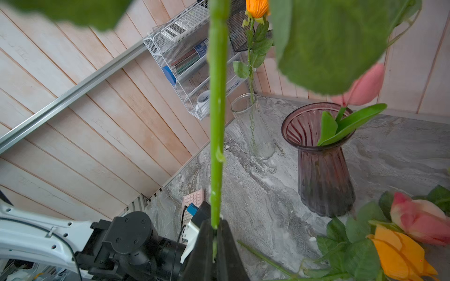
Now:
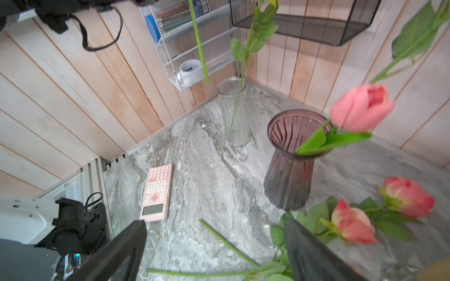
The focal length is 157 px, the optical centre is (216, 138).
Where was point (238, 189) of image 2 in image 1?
[272, 203]
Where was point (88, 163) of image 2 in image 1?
[132, 201]
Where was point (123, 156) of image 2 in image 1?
[160, 190]
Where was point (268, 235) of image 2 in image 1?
[316, 249]
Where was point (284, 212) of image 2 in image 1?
[330, 219]
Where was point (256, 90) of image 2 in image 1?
[273, 101]
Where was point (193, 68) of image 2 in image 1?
[208, 98]
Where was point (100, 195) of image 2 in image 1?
hidden
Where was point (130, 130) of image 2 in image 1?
[164, 165]
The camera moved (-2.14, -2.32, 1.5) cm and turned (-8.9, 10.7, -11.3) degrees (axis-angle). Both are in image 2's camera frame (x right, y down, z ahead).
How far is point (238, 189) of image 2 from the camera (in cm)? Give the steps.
Match in image 1: (272, 203)
Lens distortion: small
Corrected for the turn = (272, 203) rotated by (8.9, -10.7, 11.3) degrees = (229, 180)
Parallax in x = 229 - 238 = -9 px, too small to triangulate
Depth ≈ 44.2 cm
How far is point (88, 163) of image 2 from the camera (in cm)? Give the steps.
Match in image 1: (132, 201)
Lens distortion: small
Corrected for the turn = (132, 201) rotated by (8.9, -10.7, 11.3) degrees = (85, 159)
Parallax in y = 159 - 163 = -4 px, too small to triangulate
Depth ≈ 63.1 cm
